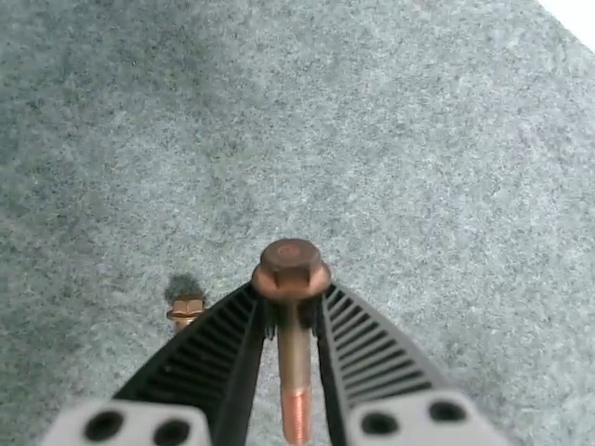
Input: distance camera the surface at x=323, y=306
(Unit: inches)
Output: About 4.2 inches.
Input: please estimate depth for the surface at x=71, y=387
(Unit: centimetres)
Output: About 20.3 centimetres.
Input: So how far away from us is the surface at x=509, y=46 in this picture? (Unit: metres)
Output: About 0.257 metres.
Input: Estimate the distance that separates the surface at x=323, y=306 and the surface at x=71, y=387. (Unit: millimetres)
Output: About 162 millimetres.
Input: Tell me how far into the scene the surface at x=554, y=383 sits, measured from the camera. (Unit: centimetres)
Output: About 25.1 centimetres.
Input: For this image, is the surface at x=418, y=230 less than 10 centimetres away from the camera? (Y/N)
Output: N.
